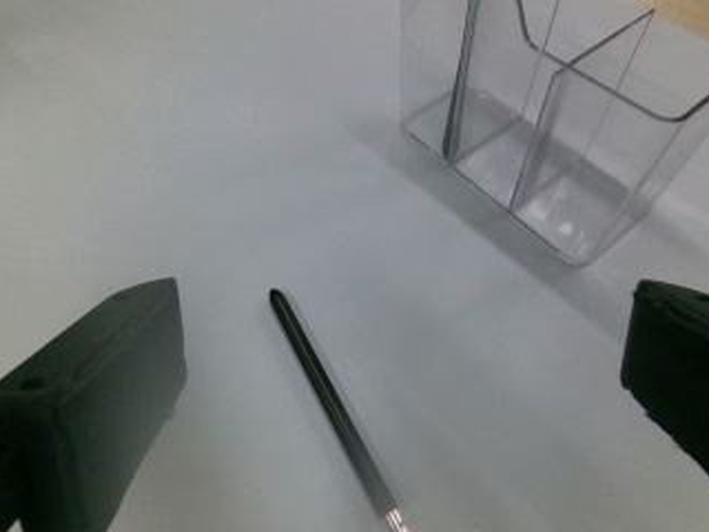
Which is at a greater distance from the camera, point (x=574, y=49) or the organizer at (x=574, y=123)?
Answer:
point (x=574, y=49)
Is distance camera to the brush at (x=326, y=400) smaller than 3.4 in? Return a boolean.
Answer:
False
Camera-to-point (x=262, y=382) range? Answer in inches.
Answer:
7.8
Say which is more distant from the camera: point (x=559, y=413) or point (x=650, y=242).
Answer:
point (x=650, y=242)
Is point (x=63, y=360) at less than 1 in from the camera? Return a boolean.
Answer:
False
